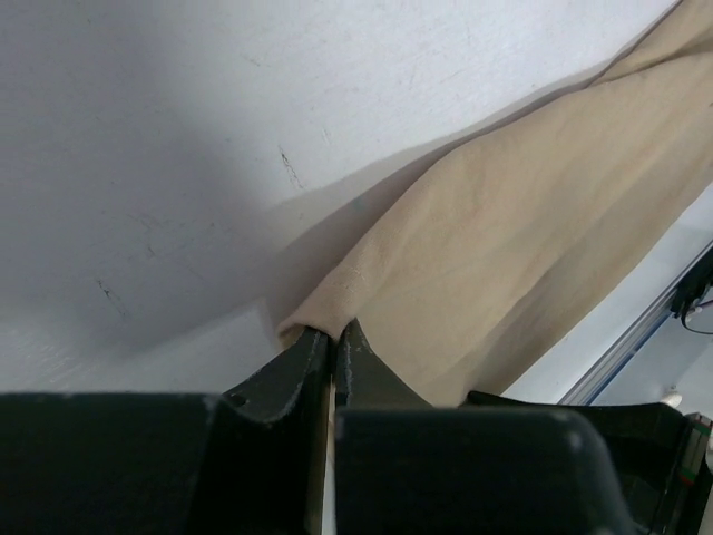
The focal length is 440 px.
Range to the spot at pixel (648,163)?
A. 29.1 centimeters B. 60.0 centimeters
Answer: A. 29.1 centimeters
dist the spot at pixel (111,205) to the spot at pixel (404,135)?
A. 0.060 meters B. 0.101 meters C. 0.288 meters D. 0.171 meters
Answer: B. 0.101 meters
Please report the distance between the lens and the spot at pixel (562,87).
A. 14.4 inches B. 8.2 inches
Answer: B. 8.2 inches
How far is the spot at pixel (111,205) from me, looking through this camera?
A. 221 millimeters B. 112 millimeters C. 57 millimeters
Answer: B. 112 millimeters
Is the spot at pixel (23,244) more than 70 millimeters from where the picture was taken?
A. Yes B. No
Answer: A. Yes
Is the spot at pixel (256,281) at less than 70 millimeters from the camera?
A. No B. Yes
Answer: A. No
